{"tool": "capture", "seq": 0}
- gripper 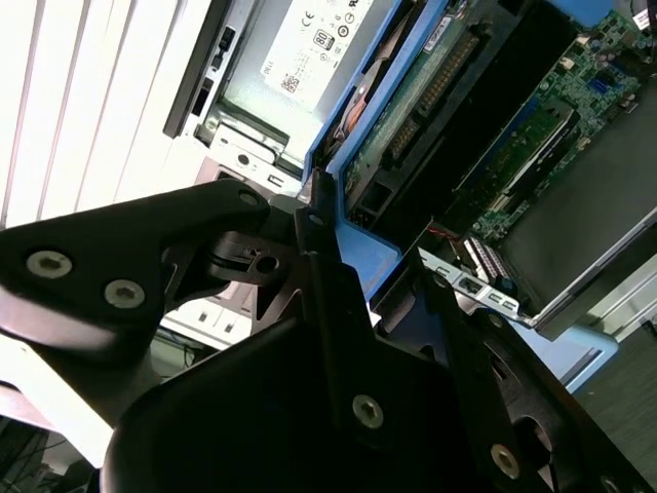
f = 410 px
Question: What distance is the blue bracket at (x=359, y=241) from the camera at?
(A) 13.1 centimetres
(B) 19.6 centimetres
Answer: (A) 13.1 centimetres

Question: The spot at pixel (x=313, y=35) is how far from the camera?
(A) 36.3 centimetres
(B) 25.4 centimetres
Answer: (B) 25.4 centimetres

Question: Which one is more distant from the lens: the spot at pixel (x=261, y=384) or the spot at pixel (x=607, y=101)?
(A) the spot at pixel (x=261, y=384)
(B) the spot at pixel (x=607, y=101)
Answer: (B) the spot at pixel (x=607, y=101)

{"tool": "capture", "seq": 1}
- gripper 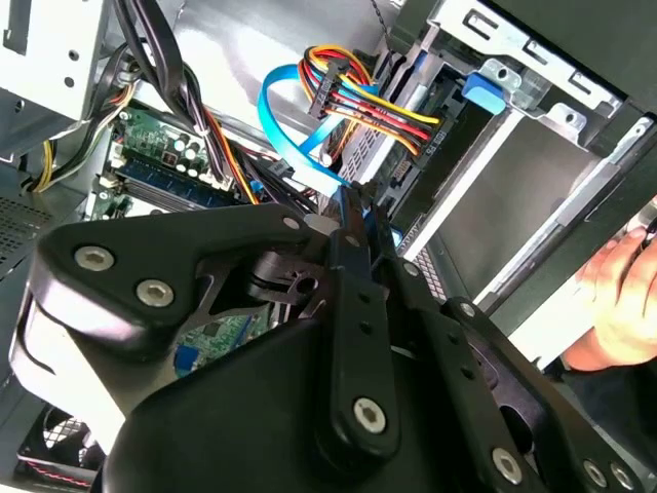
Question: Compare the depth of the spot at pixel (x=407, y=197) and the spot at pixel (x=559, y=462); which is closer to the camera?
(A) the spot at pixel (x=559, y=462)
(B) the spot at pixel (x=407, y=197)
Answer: (A) the spot at pixel (x=559, y=462)

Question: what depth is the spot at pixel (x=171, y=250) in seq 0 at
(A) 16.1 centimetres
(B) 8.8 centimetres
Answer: (B) 8.8 centimetres

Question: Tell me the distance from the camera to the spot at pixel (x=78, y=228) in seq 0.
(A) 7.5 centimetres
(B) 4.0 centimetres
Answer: (A) 7.5 centimetres

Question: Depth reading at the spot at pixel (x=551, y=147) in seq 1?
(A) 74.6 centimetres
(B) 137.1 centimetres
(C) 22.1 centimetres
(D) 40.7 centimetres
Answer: (C) 22.1 centimetres

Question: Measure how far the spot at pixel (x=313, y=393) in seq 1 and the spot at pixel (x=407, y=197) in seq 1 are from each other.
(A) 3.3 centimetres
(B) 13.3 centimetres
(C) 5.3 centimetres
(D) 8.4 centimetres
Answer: (B) 13.3 centimetres

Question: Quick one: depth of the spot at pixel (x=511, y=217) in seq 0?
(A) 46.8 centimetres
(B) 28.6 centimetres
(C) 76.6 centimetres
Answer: (A) 46.8 centimetres

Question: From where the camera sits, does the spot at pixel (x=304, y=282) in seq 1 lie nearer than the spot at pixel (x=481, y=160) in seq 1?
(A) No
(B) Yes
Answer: (B) Yes

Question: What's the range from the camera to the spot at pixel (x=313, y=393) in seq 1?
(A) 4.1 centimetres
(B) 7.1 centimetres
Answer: (B) 7.1 centimetres

